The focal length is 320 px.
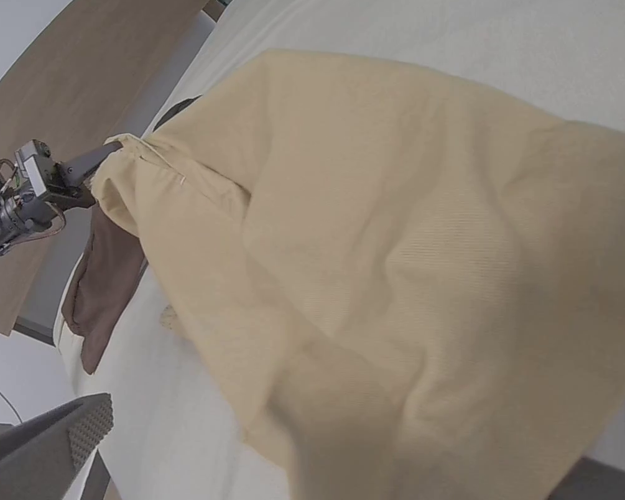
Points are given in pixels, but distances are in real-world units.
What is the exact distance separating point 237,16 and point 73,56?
0.550m

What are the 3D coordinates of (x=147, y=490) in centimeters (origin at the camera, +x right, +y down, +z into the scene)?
(-14.1, 22.1, 22.7)

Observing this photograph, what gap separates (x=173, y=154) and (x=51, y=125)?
84.6 cm

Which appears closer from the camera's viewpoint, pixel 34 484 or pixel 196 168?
pixel 34 484

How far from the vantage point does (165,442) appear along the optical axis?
0.242 metres

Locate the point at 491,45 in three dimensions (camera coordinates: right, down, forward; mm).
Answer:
(140, -149, 203)

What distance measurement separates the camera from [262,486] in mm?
173

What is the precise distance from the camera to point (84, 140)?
785mm

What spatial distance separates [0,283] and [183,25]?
1.096 meters

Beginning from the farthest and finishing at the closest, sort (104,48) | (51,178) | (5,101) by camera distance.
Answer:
(104,48) → (5,101) → (51,178)

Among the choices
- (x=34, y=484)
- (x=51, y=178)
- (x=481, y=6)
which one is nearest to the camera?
(x=34, y=484)

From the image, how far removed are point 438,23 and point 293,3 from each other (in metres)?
0.450

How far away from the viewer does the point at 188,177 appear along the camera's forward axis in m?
0.231

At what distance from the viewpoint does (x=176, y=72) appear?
1.014 metres

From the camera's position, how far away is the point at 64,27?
0.708 m

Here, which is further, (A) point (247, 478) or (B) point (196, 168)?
(B) point (196, 168)

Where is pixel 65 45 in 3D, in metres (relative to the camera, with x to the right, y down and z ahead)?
(-0.761, -0.656, 0.718)

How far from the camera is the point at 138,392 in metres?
0.302

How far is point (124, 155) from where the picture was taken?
0.863ft

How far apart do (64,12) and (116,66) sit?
28.0 centimetres

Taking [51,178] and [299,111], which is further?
[51,178]

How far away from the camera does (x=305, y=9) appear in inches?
19.30

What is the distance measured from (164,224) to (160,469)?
21.5cm
